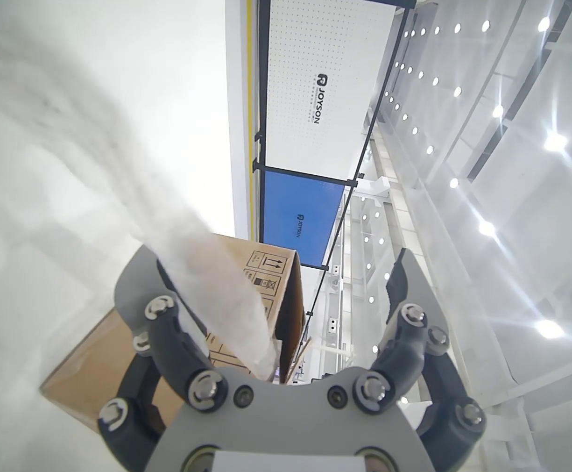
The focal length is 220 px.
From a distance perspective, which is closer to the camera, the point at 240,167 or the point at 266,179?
the point at 240,167

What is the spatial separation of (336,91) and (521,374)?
878.1 centimetres

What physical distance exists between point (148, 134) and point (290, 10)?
2.123 metres

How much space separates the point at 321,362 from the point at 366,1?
9.112 m

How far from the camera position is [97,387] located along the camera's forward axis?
16.6 cm

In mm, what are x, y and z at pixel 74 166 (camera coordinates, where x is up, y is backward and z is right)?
(49, -153, -149)

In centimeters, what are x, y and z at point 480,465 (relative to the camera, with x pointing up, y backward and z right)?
(-630.4, -500.6, 530.0)

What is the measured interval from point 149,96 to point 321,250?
3.057m

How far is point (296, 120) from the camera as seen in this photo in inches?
84.15

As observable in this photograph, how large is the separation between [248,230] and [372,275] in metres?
8.220

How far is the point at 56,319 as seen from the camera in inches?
6.44

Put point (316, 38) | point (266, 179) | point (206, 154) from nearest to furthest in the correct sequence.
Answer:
point (206, 154) → point (316, 38) → point (266, 179)

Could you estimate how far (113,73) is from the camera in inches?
6.75

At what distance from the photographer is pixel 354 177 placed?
241.8 centimetres

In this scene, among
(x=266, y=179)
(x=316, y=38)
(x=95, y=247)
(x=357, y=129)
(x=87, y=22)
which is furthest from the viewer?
(x=266, y=179)

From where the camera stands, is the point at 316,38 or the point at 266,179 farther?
the point at 266,179

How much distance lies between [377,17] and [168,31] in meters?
2.084

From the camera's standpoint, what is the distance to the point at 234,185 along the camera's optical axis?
2.095 meters

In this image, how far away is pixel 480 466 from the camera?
16.374ft

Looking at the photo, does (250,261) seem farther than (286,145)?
No

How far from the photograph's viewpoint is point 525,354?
5.396 metres

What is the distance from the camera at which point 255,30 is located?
1.728 m

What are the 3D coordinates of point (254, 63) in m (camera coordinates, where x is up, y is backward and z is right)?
(1.477, -1.886, -0.272)
